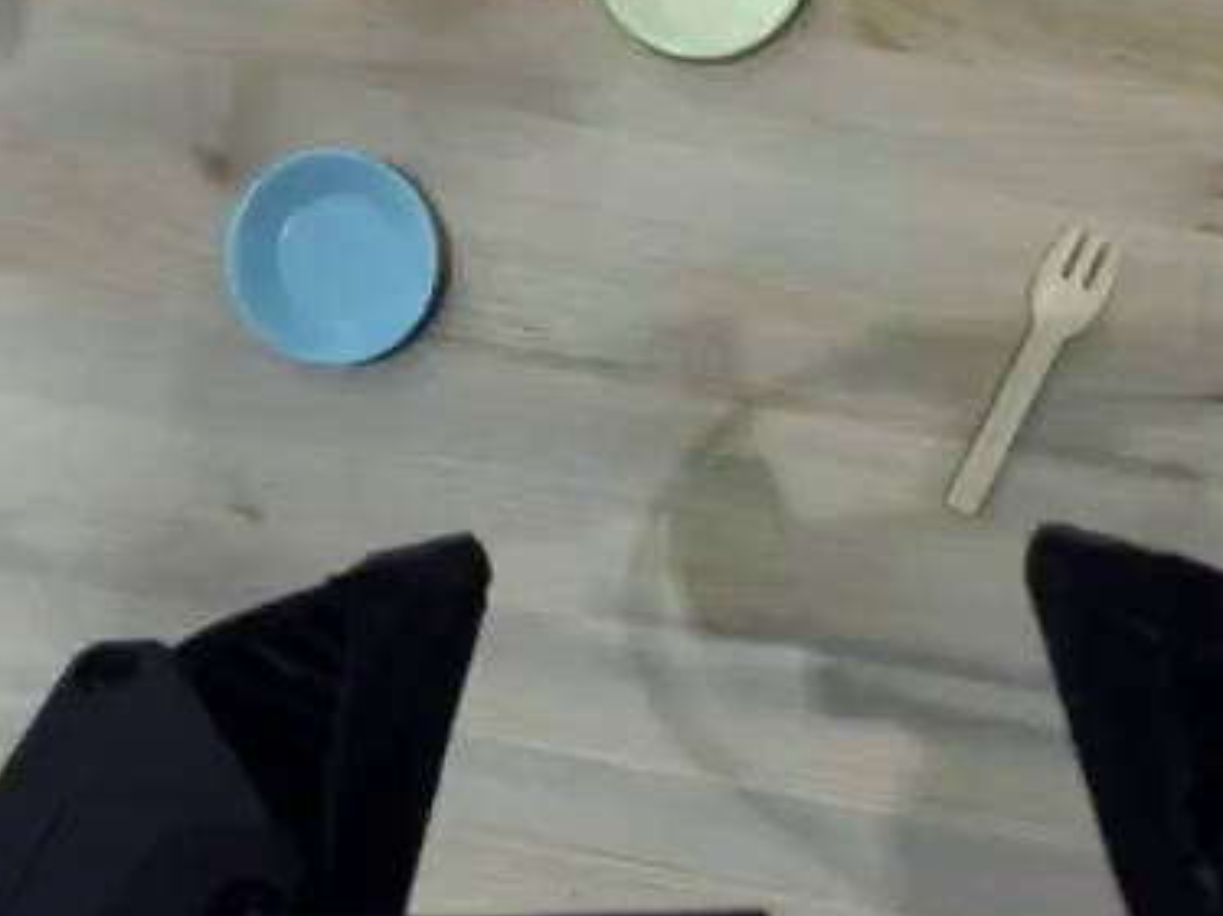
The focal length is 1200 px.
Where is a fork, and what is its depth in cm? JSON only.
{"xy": [1034, 371], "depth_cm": 43.9}
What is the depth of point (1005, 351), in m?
0.444
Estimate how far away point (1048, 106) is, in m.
0.437
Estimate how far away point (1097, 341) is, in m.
0.443
